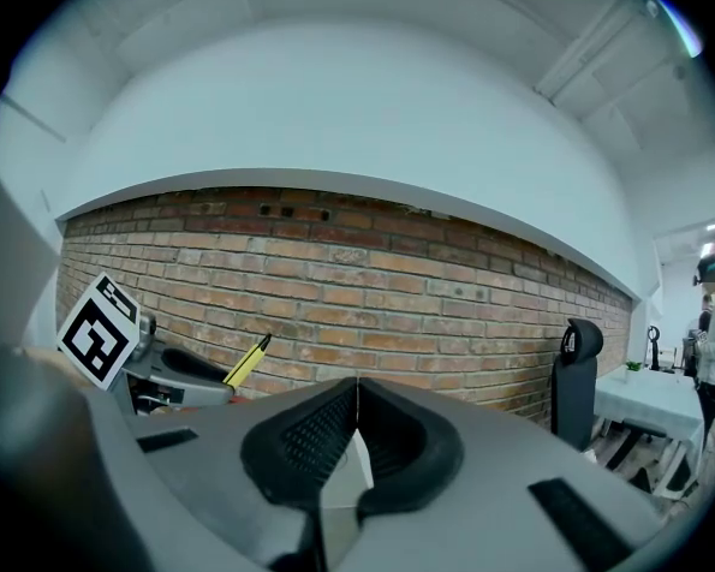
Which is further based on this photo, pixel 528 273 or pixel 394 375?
pixel 528 273

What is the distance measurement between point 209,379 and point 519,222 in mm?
790

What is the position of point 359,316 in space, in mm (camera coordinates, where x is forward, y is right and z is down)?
(498, 6, 85)

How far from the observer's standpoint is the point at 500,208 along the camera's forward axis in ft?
1.32

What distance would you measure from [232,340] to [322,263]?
1.159ft

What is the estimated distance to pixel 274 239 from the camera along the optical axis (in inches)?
19.53

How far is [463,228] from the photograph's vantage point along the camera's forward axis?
0.53 meters

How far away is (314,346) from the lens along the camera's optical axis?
19.05 inches

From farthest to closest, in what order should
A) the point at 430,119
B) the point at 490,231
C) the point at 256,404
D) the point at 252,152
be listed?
the point at 490,231
the point at 430,119
the point at 252,152
the point at 256,404

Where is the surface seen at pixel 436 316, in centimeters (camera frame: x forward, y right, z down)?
(51.1, 23.6, 9.2)

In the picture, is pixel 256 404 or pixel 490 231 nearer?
pixel 256 404

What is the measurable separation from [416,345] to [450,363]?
0.438 feet

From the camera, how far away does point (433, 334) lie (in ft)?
1.66

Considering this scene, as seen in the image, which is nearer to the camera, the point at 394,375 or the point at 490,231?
the point at 394,375

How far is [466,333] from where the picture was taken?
51.2 cm

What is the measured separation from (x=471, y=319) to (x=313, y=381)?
51.8cm

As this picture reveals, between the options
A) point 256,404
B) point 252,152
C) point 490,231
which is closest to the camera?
point 256,404

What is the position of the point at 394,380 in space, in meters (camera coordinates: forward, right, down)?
(0.488, 0.107, 0.275)

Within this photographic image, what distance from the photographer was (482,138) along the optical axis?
0.42 metres

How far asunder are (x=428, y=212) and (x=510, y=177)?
0.991 feet

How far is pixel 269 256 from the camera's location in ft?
1.61

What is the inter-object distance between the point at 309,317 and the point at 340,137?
0.49m

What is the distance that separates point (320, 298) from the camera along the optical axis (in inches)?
19.46
